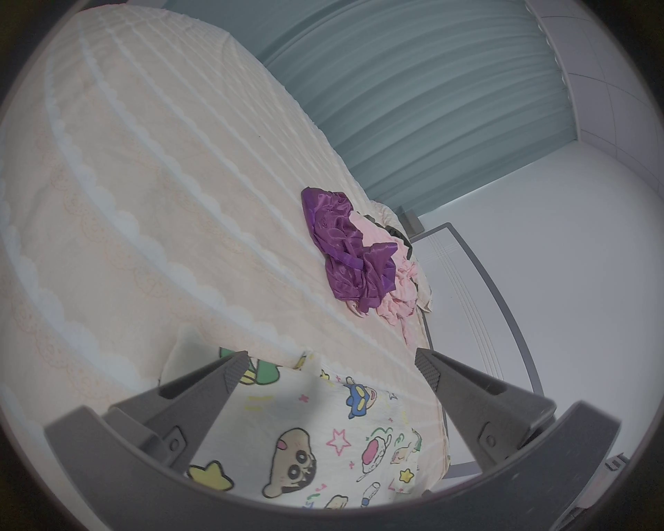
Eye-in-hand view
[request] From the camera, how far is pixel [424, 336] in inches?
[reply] About 32.1 in from the camera.
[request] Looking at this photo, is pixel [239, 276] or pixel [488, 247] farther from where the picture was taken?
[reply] Pixel [488, 247] is more distant.
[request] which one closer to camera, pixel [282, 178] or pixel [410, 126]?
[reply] Pixel [282, 178], I think.
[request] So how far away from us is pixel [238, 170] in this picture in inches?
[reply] It's 8.1 in away.
